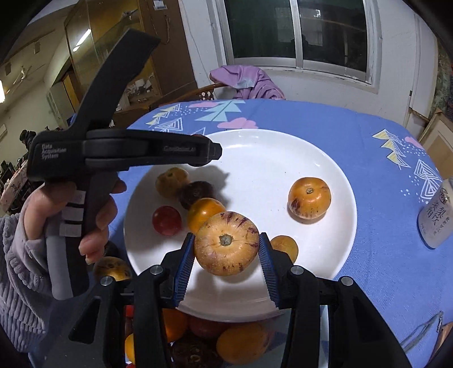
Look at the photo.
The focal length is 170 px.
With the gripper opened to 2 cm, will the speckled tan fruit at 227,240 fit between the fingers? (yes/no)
no
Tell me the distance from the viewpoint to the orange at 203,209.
about 15.7 cm
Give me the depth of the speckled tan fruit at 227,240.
about 11.6 cm
